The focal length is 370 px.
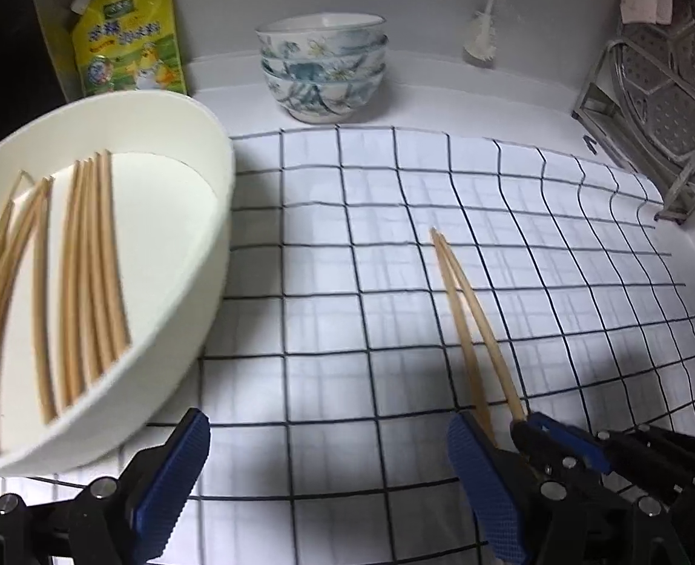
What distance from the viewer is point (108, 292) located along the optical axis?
0.186 meters

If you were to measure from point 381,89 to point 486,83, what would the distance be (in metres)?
0.151

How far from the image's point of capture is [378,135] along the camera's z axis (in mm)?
299

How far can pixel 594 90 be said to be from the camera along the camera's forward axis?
41.3 cm

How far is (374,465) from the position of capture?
17.2 centimetres

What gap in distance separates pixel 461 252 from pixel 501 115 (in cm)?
26.4

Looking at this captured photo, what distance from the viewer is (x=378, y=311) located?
0.738 feet

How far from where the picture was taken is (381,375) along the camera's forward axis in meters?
0.202

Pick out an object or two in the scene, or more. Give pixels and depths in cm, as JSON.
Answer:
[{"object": "yellow pouch", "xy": [129, 37], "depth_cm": 29.4}, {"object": "big cream tub", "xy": [208, 249], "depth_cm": 14.3}]

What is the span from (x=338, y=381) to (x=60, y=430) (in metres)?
0.142

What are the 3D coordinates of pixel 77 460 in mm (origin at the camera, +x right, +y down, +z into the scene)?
(-126, 80, 124)

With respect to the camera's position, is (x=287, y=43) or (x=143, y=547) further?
(x=287, y=43)

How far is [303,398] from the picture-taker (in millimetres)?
190

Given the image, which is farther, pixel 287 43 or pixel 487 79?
pixel 487 79

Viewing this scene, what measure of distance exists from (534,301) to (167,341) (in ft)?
0.765

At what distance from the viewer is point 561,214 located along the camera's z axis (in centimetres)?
30.4

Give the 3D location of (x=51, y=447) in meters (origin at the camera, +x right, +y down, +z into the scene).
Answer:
(-0.110, 0.059, 0.095)

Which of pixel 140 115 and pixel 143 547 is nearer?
pixel 143 547
